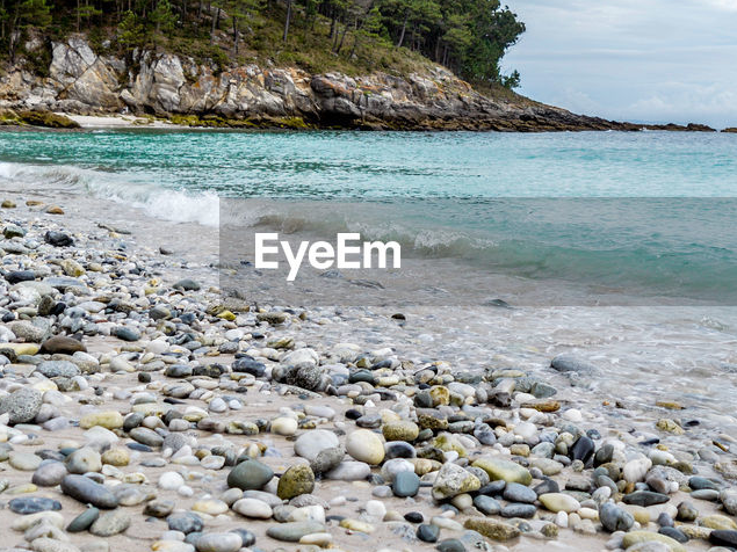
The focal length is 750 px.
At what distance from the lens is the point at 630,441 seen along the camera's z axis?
13.7 ft

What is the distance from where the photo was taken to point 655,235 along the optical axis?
12028 millimetres

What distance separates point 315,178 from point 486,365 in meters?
16.8

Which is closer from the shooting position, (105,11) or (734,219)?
(734,219)

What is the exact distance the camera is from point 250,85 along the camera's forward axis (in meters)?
65.4

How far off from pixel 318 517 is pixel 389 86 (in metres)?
76.5

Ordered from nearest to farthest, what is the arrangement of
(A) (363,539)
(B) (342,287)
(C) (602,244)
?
(A) (363,539) < (B) (342,287) < (C) (602,244)

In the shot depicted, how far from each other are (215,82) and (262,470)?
6407 centimetres

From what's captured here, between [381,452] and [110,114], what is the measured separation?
6088 centimetres

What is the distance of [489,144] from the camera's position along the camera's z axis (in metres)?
52.6

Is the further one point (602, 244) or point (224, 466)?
point (602, 244)

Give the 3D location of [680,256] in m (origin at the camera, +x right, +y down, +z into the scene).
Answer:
(4.48, -0.28, 10.27)

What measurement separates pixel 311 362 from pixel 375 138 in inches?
1947

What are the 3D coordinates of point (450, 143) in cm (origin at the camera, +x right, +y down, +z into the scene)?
(583, -927, 5117)

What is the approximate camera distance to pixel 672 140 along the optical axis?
69150mm

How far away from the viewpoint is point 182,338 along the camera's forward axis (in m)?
5.91

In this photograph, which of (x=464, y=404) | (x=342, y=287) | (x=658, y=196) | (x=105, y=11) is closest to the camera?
(x=464, y=404)

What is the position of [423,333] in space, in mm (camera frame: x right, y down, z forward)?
(508, 510, 6708)

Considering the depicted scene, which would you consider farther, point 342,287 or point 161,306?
point 342,287

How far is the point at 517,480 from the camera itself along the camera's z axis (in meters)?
3.53

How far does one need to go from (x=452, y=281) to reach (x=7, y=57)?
195 feet

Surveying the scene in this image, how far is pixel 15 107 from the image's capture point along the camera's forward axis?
2153 inches

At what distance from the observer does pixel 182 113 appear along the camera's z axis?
6225 cm
